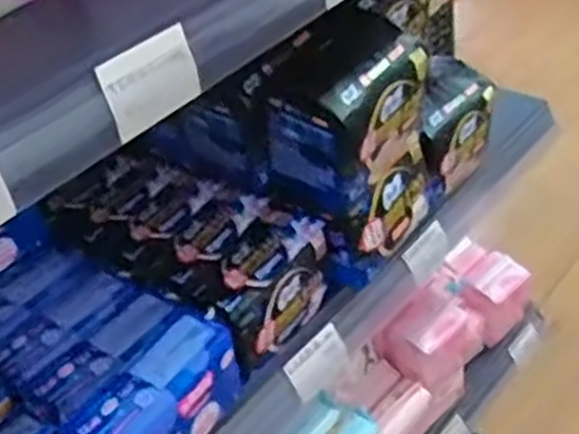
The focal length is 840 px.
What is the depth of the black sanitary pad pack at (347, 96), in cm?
77.1
